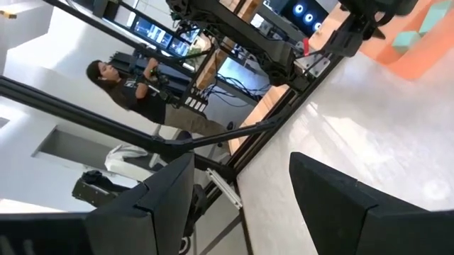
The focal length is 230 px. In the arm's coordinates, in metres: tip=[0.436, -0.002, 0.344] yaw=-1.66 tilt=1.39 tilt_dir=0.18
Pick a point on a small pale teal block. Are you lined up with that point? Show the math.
Small pale teal block: at (407, 38)
Spot straight below the gripper: right of the image
Gap right in the image ≈ 0.129 m, ignoring height (the point only appears left of the landing spot because of the viewpoint)
Gap up in the image ≈ 0.325 m
Image right, in the arm's axes = (cos(yaw), sin(yaw)) = (cos(-1.66), sin(-1.66)) = (-0.089, -0.996)
Image up, in the arm's axes = (-sin(yaw), cos(yaw)) = (0.996, -0.089)
Move = gap right · image right + gap up · image up = 0.129 · (-0.089, -0.996) + 0.325 · (0.996, -0.089) = (0.312, -0.157) m
New position = tip + move = (0.436, -0.002) + (0.312, -0.157) = (0.748, -0.159) m
Distance to move = √(0.312² + (-0.157)²) = 0.349 m
Lined up (within 0.02 m)? 0.349 ≥ 0.02, so no
